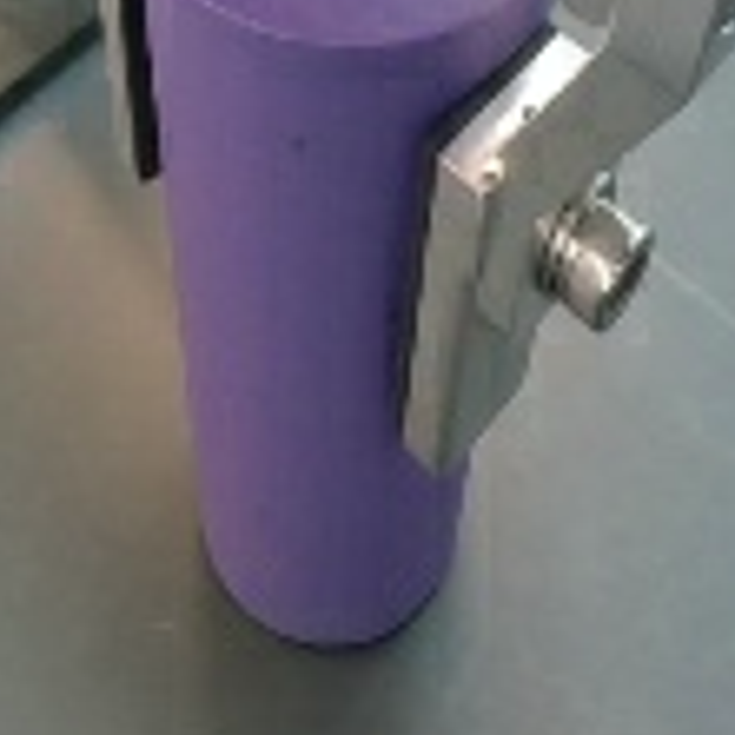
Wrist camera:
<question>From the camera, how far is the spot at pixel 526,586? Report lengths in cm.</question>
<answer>19.2 cm.</answer>
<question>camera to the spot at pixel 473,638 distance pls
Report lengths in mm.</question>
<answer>187 mm.</answer>
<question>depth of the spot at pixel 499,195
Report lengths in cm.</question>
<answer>11.3 cm.</answer>
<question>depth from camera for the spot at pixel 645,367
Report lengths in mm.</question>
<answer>217 mm.</answer>
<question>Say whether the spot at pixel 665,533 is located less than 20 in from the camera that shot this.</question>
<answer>Yes.</answer>
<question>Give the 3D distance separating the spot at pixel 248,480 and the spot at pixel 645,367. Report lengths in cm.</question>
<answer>9.4 cm.</answer>
